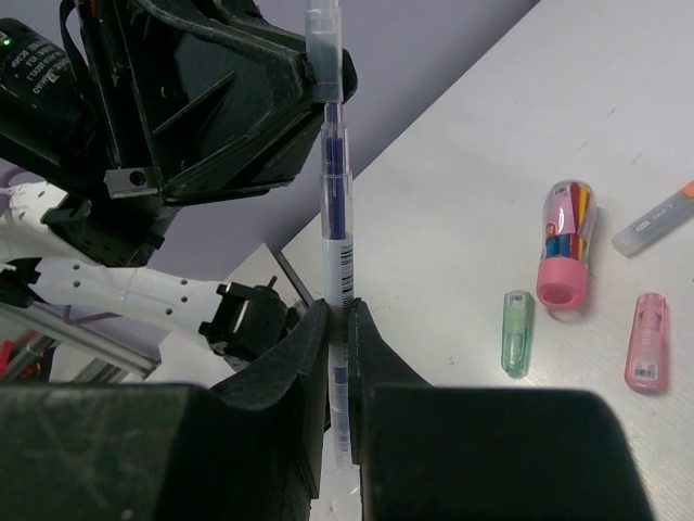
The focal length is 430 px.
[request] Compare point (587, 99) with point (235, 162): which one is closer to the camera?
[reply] Point (235, 162).
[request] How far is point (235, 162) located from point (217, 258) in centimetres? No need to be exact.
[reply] 63 centimetres.
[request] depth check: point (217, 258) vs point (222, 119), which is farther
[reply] Point (217, 258).
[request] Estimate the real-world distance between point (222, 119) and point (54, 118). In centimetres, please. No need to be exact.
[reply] 13 centimetres.
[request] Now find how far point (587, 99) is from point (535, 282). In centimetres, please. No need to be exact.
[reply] 28 centimetres.
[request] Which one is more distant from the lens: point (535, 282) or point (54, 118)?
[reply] Point (535, 282).
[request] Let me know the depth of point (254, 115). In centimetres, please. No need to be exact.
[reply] 13 centimetres.
